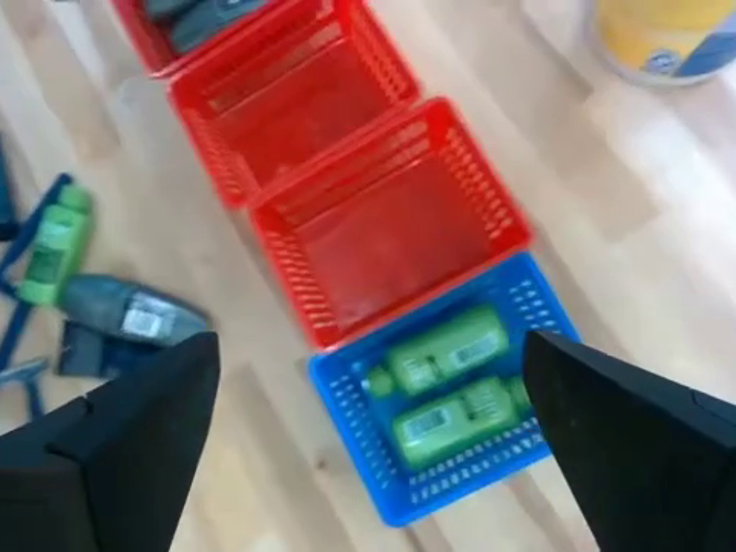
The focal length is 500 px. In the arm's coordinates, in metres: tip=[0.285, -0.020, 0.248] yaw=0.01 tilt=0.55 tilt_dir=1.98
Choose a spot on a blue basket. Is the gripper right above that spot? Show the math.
Blue basket: at (410, 492)
Where the gripper would land: (429, 349)
Error right in the picture ≈ -0.014 m
Error up in the picture ≈ -0.092 m
Picture right, in the arm's axes = (cos(yaw), sin(yaw)) = (cos(0.01), sin(0.01)) = (1.000, 0.010)
Picture up, in the arm's axes = (-sin(yaw), cos(yaw)) = (-0.010, 1.000)
Move = error right × picture right + error up × picture up = -0.014 × (1.000, 0.010) + (-0.092) × (-0.010, 1.000) = (-0.013, -0.092) m
Target = tip + move = (0.285, -0.020) + (-0.013, -0.092) = (0.272, -0.112) m
Length of the move = √((-0.013)² + (-0.092)²) = 0.093 m
Lined up (within 0.02 m)? 0.093 ≥ 0.02, so no
